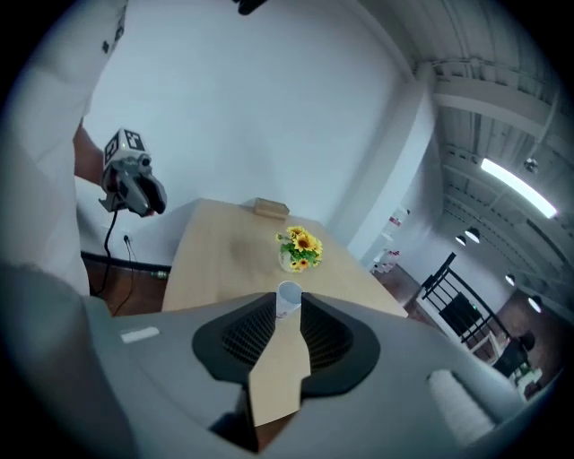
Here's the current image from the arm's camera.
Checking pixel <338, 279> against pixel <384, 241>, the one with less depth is pixel <338, 279>.
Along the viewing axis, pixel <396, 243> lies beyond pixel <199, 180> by 1.623 m.
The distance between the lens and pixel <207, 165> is 0.702 m.
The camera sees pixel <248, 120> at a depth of 0.648 m.
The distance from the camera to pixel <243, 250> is 0.547 m.
